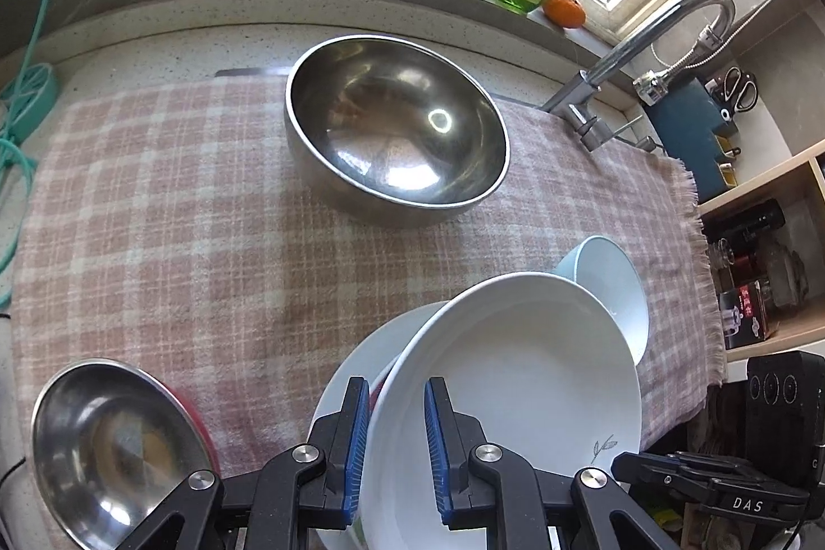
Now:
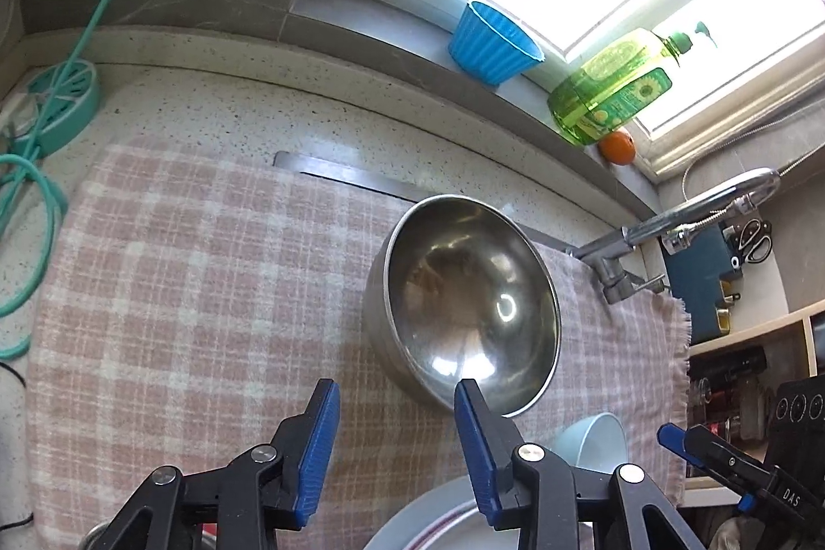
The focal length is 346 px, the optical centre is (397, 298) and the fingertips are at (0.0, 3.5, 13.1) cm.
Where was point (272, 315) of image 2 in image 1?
[214, 181]
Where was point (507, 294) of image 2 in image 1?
[439, 109]
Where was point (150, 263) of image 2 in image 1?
[109, 172]
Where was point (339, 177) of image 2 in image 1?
[271, 72]
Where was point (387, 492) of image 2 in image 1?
[354, 339]
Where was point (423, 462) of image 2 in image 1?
[392, 301]
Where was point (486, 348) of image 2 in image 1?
[427, 159]
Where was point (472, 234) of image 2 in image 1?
[380, 64]
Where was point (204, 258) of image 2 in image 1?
[152, 154]
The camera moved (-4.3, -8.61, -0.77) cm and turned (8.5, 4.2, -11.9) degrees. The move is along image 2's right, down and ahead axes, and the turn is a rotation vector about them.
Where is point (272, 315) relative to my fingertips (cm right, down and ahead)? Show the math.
Same point in image 1: (214, 181)
Lens distortion: too large to triangulate
Estimated depth ≈ 21.1 cm
Right of the camera ≈ -8.0 cm
Down from the camera ≈ 1.1 cm
From the fingertips = (right, down, depth) - fingertips = (-8.0, 1.1, 21.1) - (0.0, 3.5, 13.1) = (-8.0, -2.4, 8.0) cm
Would the fingertips close on that exact spot? no
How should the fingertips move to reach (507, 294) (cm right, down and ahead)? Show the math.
Same point in image 1: (439, 109)
Lens distortion: too large to triangulate
Estimated depth ≈ 24.7 cm
Right of the camera ≈ 8.1 cm
Down from the camera ≈ -0.3 cm
From the fingertips = (right, down, depth) - fingertips = (8.1, -0.3, 24.7) - (0.0, 3.5, 13.1) = (8.1, -3.8, 11.6) cm
Would the fingertips close on that exact spot? no
